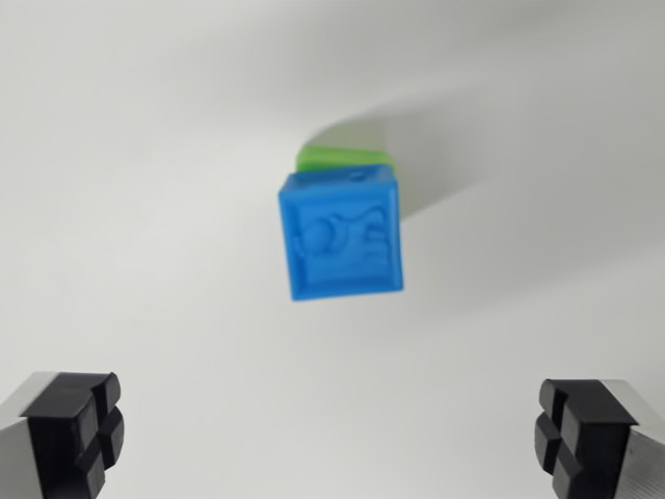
will need to grip the smaller-looking blue cube located at [340, 212], how wide is it
(A) 45 cm
(B) 22 cm
(C) 5 cm
(D) 11 cm
C
